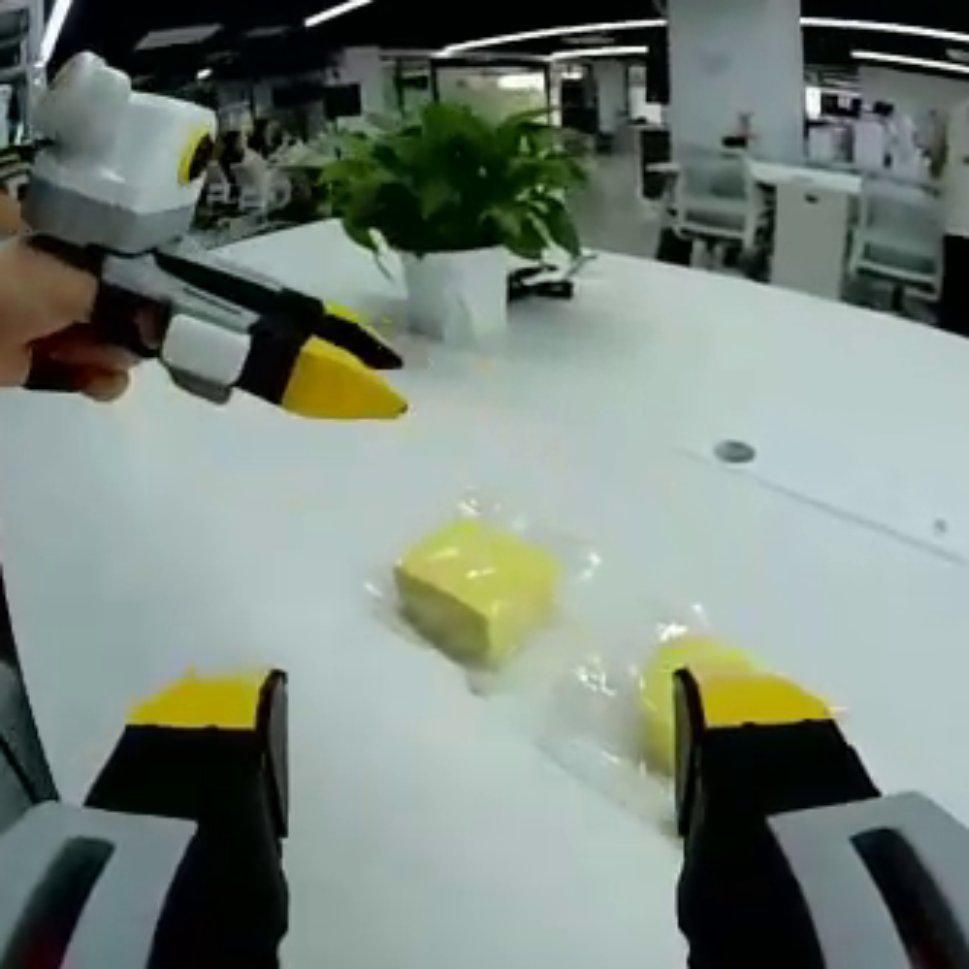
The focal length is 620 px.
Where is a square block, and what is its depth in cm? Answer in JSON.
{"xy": [484, 586], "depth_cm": 36.9}
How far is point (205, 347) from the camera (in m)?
0.22
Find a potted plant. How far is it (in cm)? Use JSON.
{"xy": [461, 199], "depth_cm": 75.1}
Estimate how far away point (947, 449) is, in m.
0.52
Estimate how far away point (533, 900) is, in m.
0.22
